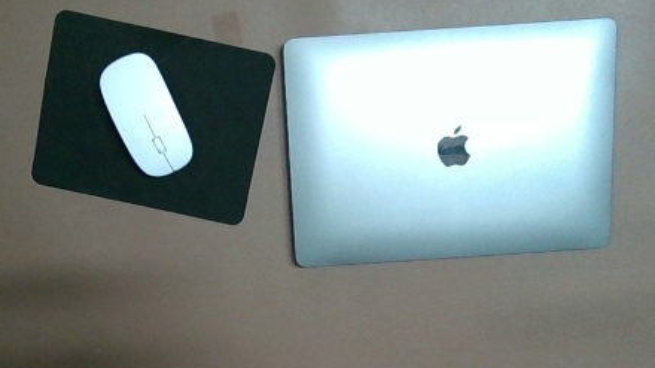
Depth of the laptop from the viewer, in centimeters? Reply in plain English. 53.6 centimetres from the camera.
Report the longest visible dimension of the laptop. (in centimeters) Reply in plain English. About 30.2 centimetres, I think.
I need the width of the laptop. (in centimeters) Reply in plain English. About 21.1 centimetres, judging by the image.
